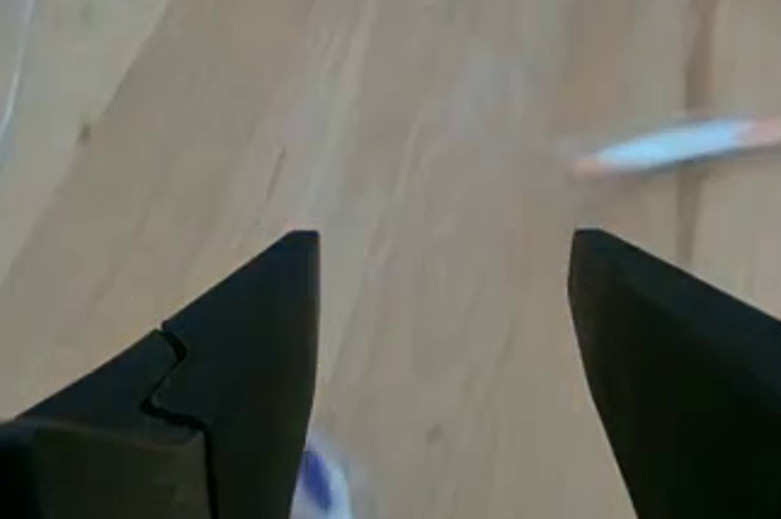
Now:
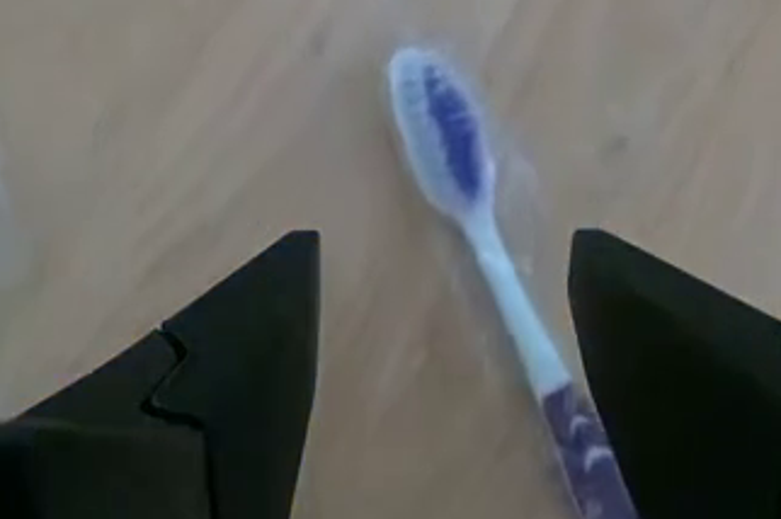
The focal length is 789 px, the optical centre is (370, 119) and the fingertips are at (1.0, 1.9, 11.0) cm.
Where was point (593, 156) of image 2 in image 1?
[418, 445]
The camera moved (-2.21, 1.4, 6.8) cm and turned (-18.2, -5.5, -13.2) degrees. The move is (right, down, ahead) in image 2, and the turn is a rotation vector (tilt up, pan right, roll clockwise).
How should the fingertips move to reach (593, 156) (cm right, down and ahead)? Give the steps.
Same point in image 1: (418, 445)
Lens distortion: small
Corrected for the turn = (418, 445) rotated by (18.2, 5.5, 13.2) degrees = (445, 191)
Parallax in x = 445 - 593 = -148 px
Pixels from centre = 445 - 370 = 75 px
Depth = (focal length · move right - pixels from centre · move ahead) / parallax = (789 · (-2.21) - 75 · 6.8) / (-148) = (-1743.69 - 510) / (-148) = -2253.69 / (-148) = 15.2 cm
Right of the camera = (x - centre x) · depth / focal length = (593 - 370) · 15.2 / 789 = 4.3 cm
Down from the camera = (y - centre y) · depth / focal length = (156 - 119) · 15.2 / 789 = 0.7 cm
From the fingertips = (right, down, depth) - fingertips = (4.3, 0.7, 15.2) - (1.0, 1.9, 11.0) = (3.3, -1.2, 4.2) cm
Would closing now pinch that exact spot? no
